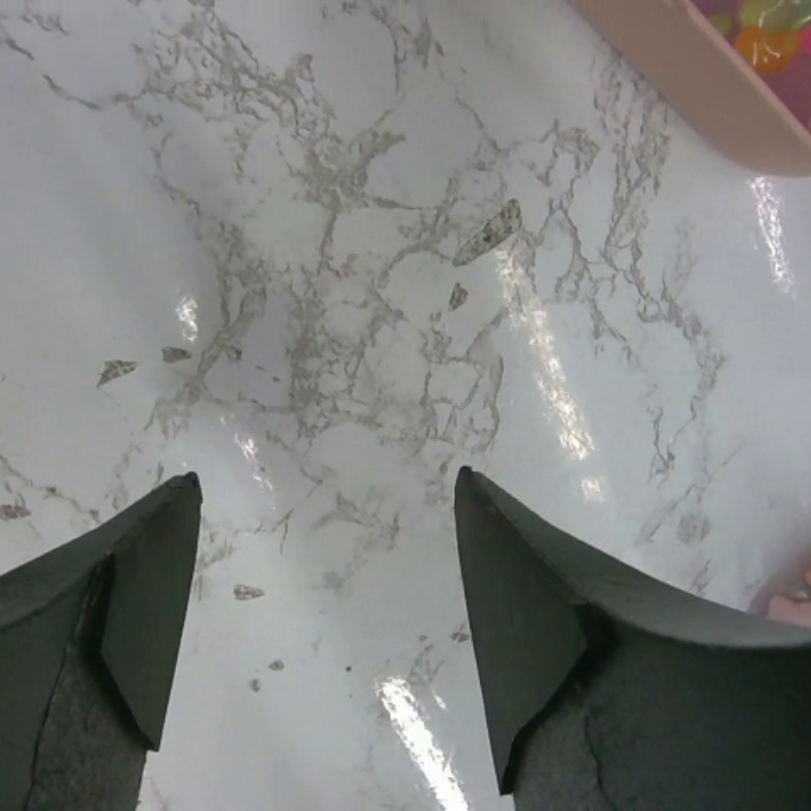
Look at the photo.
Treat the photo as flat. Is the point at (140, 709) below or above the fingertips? Below.
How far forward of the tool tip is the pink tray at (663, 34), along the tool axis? Approx. 9.7 centimeters.
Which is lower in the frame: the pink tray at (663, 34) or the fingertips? The fingertips.
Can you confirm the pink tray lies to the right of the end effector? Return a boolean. True
